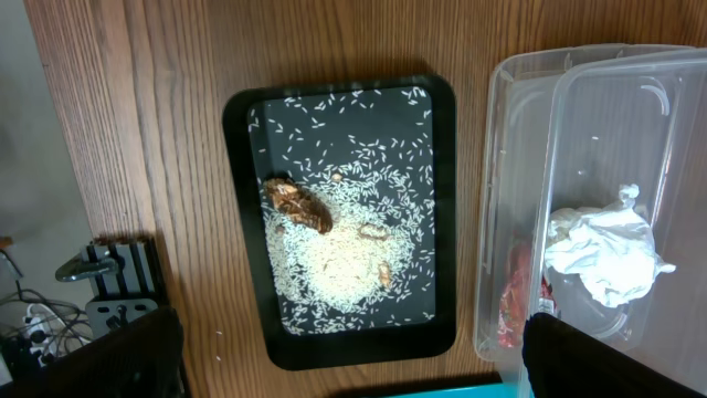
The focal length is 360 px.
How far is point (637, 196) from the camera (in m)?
0.354
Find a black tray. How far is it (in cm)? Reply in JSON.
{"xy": [418, 338], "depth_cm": 39.4}
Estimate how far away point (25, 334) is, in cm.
101.6
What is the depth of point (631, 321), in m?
0.396
